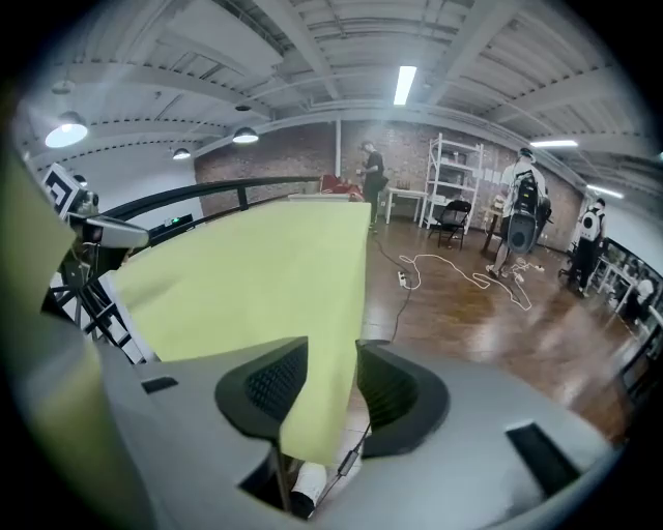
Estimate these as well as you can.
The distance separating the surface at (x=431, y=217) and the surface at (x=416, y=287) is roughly 2.36 metres.
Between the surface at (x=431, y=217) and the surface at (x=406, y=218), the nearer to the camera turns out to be the surface at (x=431, y=217).
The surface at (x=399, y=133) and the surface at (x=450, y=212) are 2.27 metres apart.
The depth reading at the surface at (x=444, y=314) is 1.23 metres.
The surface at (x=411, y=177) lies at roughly 3.27 metres from the camera.
